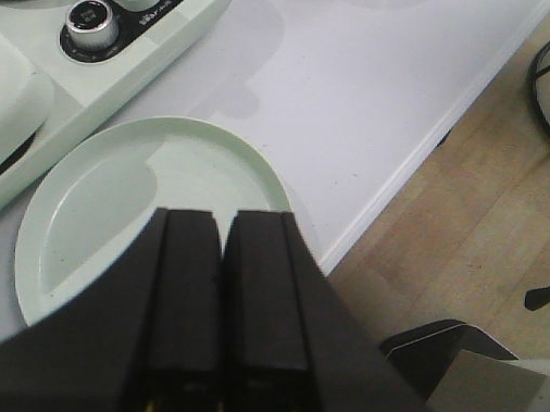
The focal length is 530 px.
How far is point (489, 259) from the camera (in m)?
1.172
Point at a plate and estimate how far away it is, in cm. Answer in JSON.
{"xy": [141, 165], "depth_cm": 39.2}
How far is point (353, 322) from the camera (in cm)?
8.0
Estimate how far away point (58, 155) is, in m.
0.369
